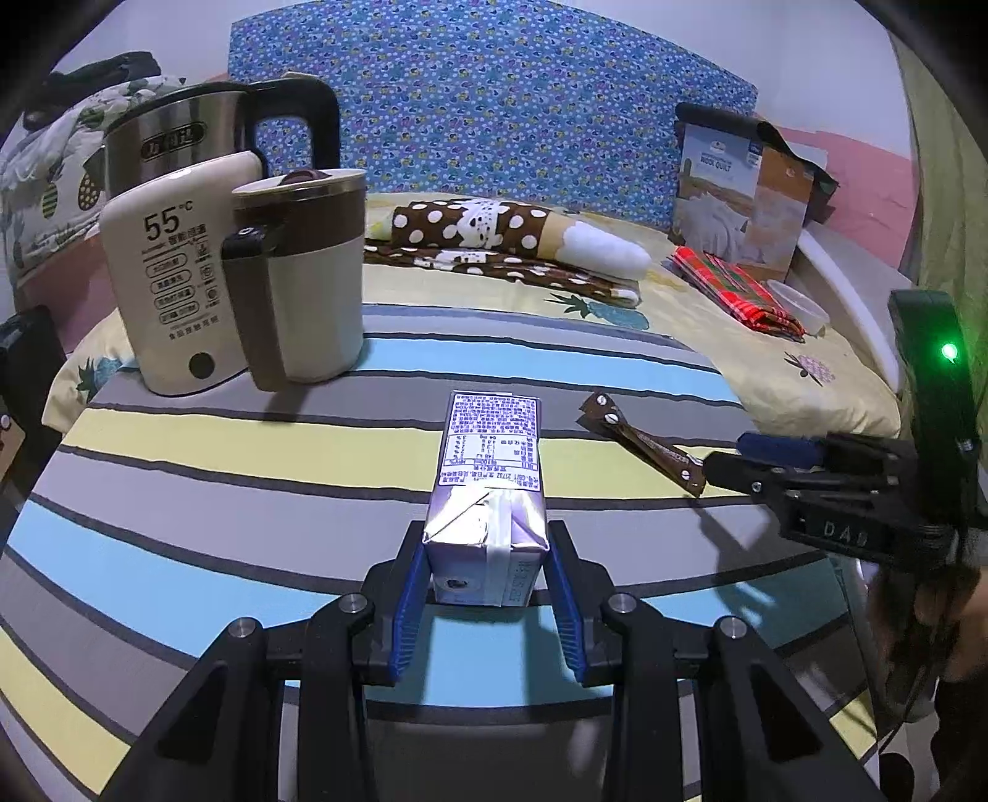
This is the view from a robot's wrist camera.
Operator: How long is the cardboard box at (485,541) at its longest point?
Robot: around 8.0 centimetres
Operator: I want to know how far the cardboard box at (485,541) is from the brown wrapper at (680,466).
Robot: The distance is about 15.8 centimetres.
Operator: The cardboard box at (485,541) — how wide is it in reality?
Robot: My estimate is 3.4 centimetres.
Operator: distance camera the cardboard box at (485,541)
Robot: The cardboard box at (485,541) sits about 10.4 centimetres away.
